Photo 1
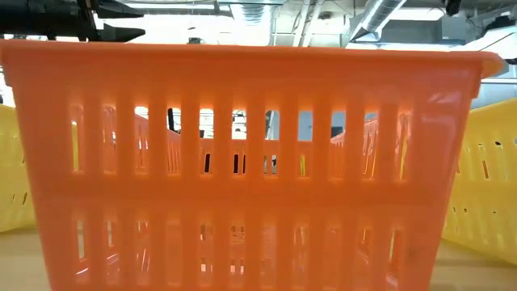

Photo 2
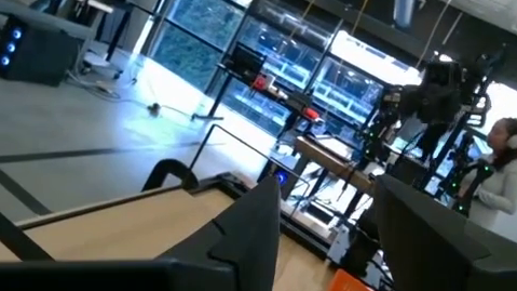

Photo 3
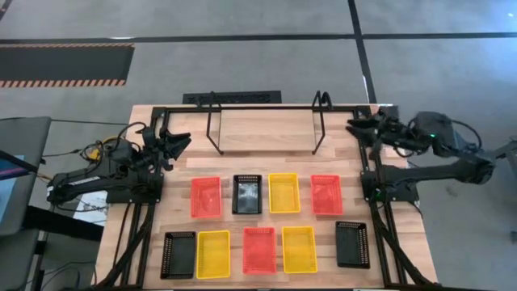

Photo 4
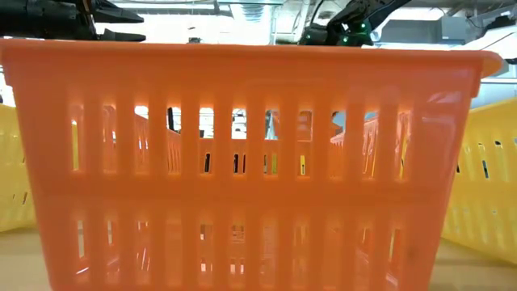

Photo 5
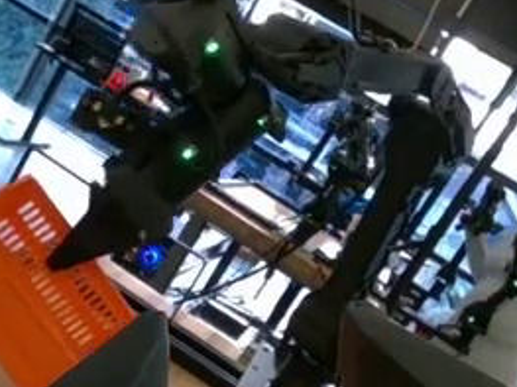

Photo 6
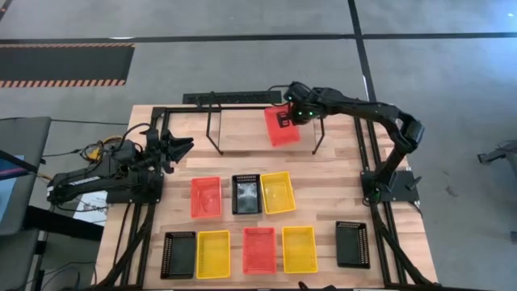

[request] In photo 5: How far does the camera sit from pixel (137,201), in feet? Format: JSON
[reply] {"result_ft": 1.5}
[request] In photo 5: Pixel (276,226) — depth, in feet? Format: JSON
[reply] {"result_ft": 7.5}
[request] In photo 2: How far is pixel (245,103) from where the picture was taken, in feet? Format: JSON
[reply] {"result_ft": 15.7}
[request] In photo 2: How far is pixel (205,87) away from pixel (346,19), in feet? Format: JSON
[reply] {"result_ft": 6.9}
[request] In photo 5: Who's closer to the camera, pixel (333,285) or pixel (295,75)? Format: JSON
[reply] {"result": "pixel (295,75)"}
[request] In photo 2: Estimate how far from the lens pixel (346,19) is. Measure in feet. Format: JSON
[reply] {"result_ft": 14.4}
